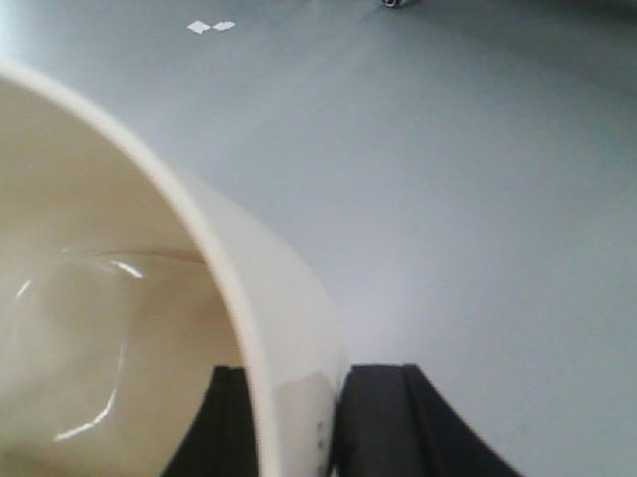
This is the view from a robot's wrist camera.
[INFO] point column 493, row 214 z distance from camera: 5 ft
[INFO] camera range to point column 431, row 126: 5 ft
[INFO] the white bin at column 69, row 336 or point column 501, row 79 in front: the white bin at column 69, row 336
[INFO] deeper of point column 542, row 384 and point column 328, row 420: point column 542, row 384
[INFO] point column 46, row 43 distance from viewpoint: 6 ft
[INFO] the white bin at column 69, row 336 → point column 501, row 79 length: 5 ft
